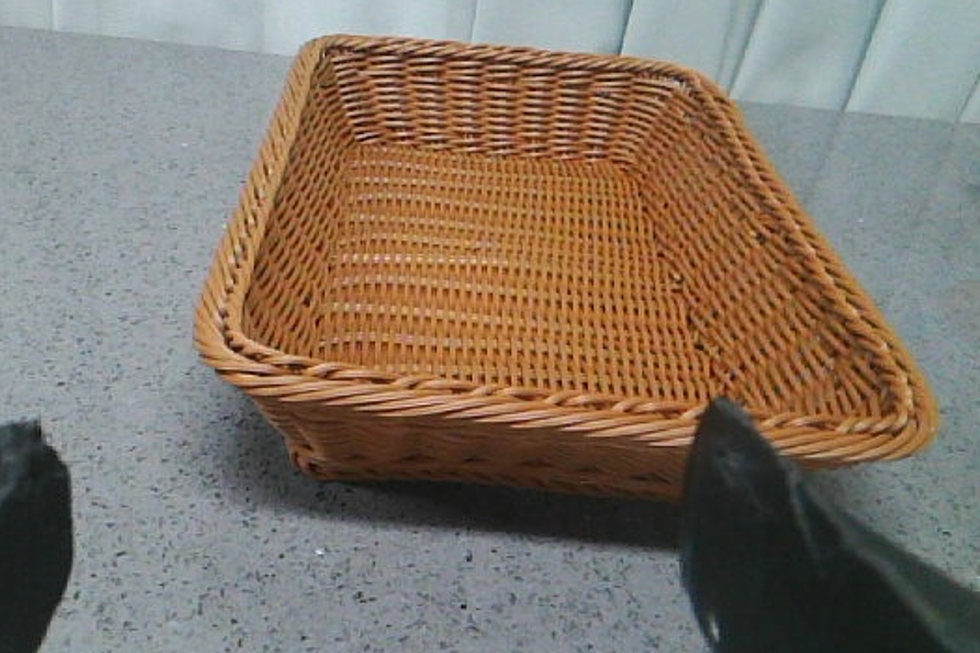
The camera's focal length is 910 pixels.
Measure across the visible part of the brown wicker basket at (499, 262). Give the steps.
Real size: about 24.1 cm
Edges: (219, 249), (856, 287)
Size in pixels = sqrt((856 - 219)^2 + (287 - 249)^2) = 638 px
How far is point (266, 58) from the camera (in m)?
0.693
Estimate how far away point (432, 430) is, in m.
0.287
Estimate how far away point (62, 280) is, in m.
0.419
